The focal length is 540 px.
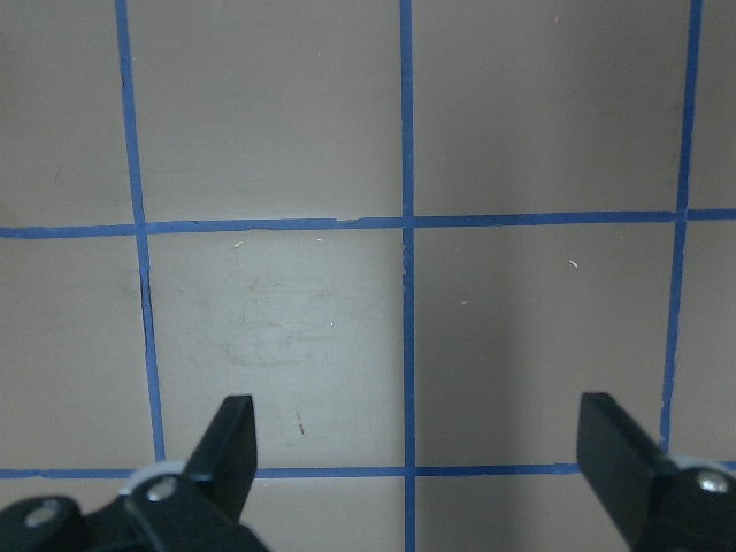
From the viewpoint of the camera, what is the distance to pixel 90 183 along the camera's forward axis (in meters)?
0.479

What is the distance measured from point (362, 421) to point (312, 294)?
0.130 meters

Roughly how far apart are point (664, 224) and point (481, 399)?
0.744 ft

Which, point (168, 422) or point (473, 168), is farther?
point (168, 422)

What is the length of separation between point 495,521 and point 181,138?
1.520ft

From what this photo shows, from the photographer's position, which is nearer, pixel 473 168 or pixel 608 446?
pixel 608 446

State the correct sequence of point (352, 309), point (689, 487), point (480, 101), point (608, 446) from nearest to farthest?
point (689, 487), point (608, 446), point (480, 101), point (352, 309)

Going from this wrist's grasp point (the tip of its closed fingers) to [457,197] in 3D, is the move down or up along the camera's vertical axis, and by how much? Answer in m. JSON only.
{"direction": "up", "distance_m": 0.107}

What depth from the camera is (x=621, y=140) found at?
465 millimetres

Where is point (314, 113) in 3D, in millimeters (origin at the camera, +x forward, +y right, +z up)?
(466, -55, 140)

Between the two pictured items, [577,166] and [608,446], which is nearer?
[608,446]

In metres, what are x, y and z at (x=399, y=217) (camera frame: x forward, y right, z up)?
(0.479, 0.020, 0.050)

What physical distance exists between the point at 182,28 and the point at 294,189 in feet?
0.539

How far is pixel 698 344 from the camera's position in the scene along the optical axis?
49.2 centimetres

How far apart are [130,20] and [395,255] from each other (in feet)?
0.993

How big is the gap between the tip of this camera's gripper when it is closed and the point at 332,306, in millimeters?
338

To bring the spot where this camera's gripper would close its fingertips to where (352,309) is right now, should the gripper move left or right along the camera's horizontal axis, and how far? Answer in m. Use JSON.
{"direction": "left", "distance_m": 0.034}

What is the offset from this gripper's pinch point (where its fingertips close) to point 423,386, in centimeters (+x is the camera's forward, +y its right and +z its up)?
(34.5, 3.2, -6.7)

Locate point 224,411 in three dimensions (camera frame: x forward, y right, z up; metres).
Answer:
(0.132, -0.037, -0.033)

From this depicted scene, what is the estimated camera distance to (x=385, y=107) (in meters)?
0.464

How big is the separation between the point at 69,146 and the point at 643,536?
0.525 metres

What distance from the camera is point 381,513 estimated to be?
52.5 centimetres

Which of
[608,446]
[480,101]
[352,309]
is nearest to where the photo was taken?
[608,446]

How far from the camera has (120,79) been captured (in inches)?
18.27

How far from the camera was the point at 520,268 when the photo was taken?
0.484 m

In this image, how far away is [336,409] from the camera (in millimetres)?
509

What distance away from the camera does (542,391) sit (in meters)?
0.502
